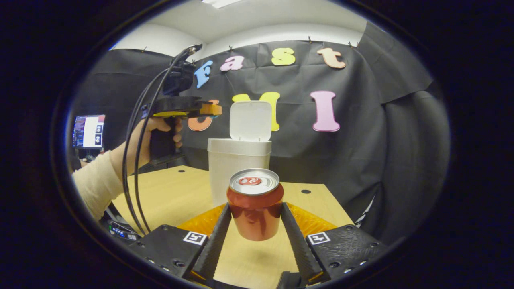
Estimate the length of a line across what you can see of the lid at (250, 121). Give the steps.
True size ≈ 19.0 cm
Opposite edges: (229, 121), (271, 121)
Apparent size = 271 − 229 = 42 px
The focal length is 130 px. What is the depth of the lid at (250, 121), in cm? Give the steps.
Depth = focal length × true size / apparent size = 130 × 19.0 / 42 = 58.8 cm
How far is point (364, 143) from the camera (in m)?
0.601
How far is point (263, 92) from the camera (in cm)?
81.7
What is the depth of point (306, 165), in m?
0.752
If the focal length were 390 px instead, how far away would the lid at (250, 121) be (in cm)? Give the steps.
Depth = focal length × true size / apparent size = 390 × 19.0 / 42 = 176.4 cm
